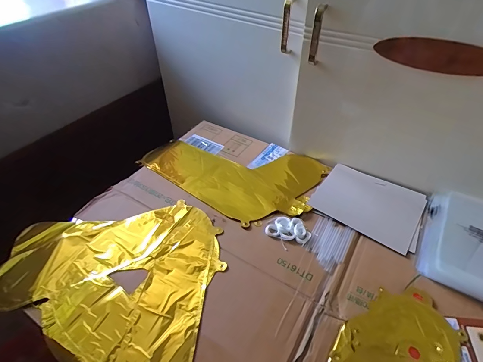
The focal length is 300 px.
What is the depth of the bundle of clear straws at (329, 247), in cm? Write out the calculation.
Endpoints: (347, 226), (325, 270)
Actual span ≈ 8.9 cm
Span in the image = √((347 − 325)² + (270 − 226)²) = 49 px
Distance = focal length × actual span / span in the image = 300 × 8.9 / 49 = 54.5 cm
